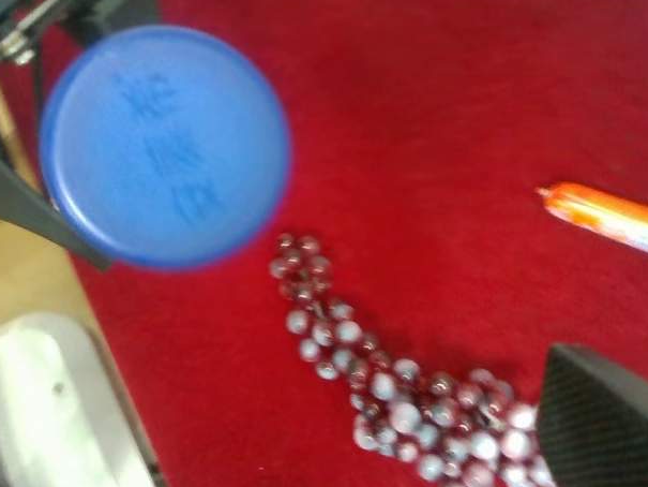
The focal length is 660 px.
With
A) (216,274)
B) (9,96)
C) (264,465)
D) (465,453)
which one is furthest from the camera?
(9,96)

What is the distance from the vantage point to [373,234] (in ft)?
1.708

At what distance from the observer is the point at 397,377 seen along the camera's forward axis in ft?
1.454

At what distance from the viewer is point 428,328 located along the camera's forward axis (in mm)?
496

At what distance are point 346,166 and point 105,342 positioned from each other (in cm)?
23.7

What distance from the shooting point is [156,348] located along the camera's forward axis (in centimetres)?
51.1

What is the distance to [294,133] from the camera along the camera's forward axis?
1.811 ft

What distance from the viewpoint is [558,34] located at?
0.552m

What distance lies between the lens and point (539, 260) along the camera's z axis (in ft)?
1.646

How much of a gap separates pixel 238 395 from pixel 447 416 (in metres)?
0.162

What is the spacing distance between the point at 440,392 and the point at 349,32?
12.42 inches

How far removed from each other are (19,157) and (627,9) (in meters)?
0.521

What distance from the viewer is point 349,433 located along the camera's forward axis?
479 millimetres

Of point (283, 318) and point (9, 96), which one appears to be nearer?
point (283, 318)

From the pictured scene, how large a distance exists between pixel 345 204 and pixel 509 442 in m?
0.219

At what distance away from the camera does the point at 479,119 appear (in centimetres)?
53.8

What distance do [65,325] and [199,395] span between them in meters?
0.277

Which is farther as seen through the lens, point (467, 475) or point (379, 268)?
point (379, 268)

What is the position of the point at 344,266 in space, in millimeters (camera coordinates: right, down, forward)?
(16, 18, 515)

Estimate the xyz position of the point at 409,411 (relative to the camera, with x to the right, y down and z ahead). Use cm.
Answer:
(5.5, 10.8, 42.1)

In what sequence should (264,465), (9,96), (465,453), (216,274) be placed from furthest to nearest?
(9,96) → (216,274) → (264,465) → (465,453)

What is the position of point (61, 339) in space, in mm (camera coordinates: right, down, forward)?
(-274, 100, 689)
